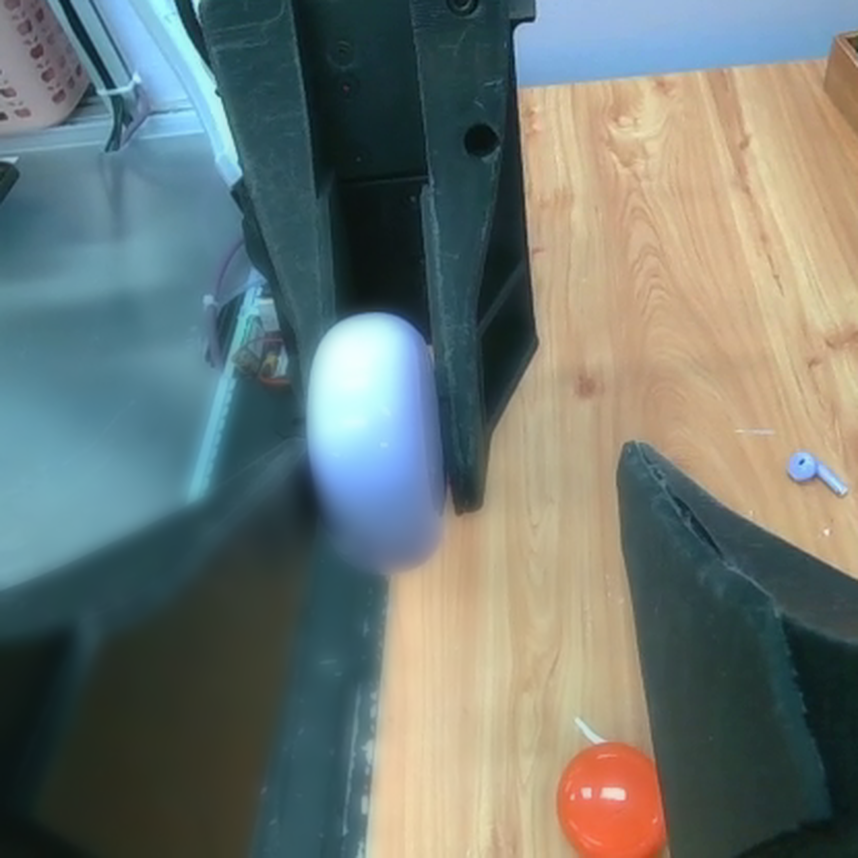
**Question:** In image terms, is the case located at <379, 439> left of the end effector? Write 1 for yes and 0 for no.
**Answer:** 1

